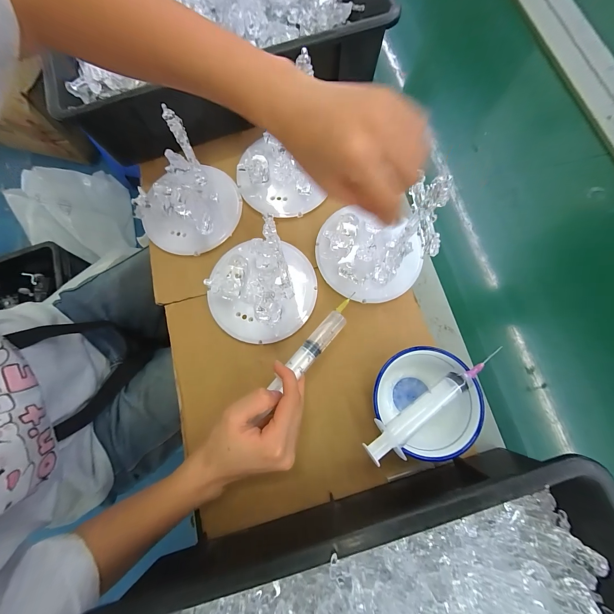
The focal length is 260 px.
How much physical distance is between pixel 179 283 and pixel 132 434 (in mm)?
236

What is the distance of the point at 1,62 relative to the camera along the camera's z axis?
0.187 metres

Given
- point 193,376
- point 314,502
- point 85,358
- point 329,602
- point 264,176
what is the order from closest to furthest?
point 329,602
point 314,502
point 193,376
point 264,176
point 85,358

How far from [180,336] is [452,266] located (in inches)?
41.07

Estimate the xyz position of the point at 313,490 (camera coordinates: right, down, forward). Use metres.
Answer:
(0.007, 0.192, 0.276)

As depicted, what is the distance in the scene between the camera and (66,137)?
1.118m

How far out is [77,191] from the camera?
103.1 cm

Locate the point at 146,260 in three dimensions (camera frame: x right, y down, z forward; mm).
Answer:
(-276, -80, 453)

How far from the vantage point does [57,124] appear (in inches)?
42.25

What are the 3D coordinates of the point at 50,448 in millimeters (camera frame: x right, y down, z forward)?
(-264, 146, 271)

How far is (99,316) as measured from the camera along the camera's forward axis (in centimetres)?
42.1

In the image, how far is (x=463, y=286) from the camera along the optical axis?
3.440 ft

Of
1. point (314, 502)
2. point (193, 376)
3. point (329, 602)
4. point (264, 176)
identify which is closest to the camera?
point (329, 602)

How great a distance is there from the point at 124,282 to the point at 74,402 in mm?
193

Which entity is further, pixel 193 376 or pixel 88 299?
pixel 88 299

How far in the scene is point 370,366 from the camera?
29.8 centimetres

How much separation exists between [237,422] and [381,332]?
0.182 m

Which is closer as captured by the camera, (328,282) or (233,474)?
(233,474)

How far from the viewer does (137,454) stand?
37.8 cm

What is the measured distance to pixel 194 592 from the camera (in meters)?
0.185

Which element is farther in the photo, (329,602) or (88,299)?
(88,299)

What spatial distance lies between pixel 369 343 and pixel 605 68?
21.12 inches

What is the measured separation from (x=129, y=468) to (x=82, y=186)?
1.205 meters
